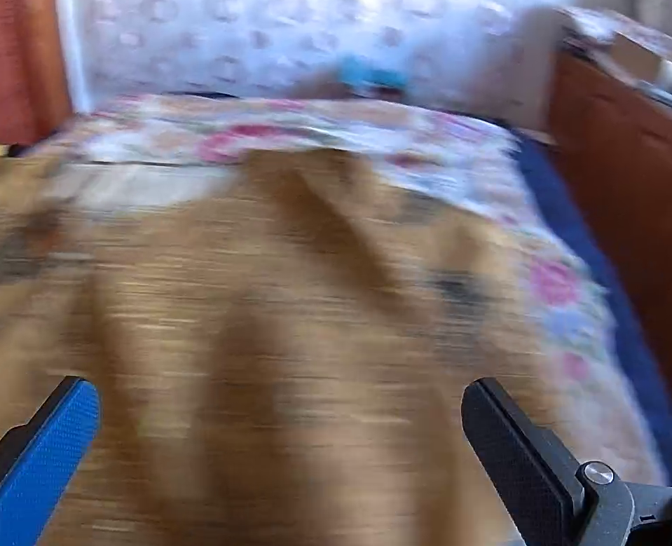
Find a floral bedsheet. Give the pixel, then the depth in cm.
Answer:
(352, 135), 110.0 cm

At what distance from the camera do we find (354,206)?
1.077 ft

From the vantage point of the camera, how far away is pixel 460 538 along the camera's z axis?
0.16 meters

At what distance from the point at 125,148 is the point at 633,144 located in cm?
153.6

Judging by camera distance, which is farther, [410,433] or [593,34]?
[593,34]

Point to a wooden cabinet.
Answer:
[668, 198]

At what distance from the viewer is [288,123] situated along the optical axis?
1.14 metres

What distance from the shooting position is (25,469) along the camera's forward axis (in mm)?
62

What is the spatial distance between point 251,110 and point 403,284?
3.594ft

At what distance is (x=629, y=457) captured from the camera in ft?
1.41

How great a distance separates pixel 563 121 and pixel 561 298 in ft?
4.29

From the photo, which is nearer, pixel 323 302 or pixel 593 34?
pixel 323 302

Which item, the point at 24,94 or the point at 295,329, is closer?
the point at 295,329

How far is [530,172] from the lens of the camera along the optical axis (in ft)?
3.42

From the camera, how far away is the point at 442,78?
170.4 centimetres

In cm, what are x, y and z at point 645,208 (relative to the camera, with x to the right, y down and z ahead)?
(97.3, -18.6, 108.7)

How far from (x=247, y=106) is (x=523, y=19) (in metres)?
1.25

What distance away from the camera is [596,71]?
4.230 feet

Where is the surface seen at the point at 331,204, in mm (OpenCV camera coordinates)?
(-3, -52, 325)
